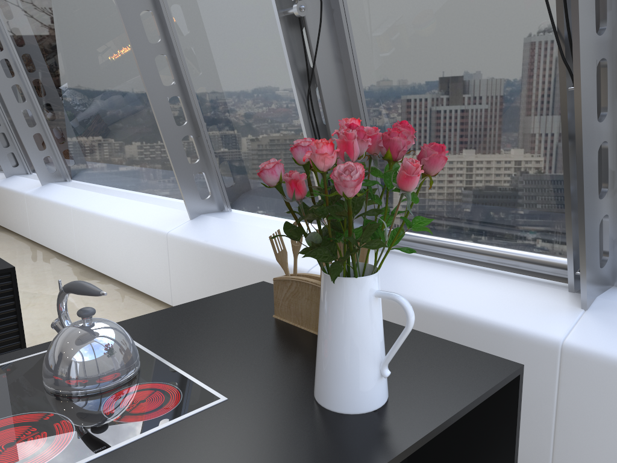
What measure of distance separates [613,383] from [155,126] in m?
3.85

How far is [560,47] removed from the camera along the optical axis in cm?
178

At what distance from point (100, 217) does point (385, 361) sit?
4327 millimetres

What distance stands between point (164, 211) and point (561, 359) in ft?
11.0

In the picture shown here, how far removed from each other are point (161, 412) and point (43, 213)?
5.68 meters

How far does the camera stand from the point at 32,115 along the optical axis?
263 inches

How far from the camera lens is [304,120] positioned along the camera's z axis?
8.99ft

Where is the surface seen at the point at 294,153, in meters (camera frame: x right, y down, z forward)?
(-0.03, -0.16, 1.10)

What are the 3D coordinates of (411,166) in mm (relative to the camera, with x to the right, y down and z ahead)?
(180, -115, 937)

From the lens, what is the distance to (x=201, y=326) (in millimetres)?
1582

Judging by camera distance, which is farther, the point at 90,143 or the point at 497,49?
the point at 90,143

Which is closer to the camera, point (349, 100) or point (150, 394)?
point (150, 394)

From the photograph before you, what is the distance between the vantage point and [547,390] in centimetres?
201

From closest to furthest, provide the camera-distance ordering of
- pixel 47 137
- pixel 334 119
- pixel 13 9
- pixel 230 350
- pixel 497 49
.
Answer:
1. pixel 230 350
2. pixel 497 49
3. pixel 334 119
4. pixel 13 9
5. pixel 47 137

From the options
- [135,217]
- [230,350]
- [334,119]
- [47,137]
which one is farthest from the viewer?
[47,137]

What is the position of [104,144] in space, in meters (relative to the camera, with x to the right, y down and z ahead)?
(-2.09, -0.89, 5.48)

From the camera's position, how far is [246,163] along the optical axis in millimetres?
3809

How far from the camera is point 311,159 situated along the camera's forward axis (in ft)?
3.13

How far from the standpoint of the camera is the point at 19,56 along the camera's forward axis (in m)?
6.11

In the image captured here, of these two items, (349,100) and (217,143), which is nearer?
(349,100)

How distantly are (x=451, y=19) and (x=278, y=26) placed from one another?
808mm

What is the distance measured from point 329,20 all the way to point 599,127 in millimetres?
1375

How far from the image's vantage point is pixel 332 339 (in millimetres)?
1084
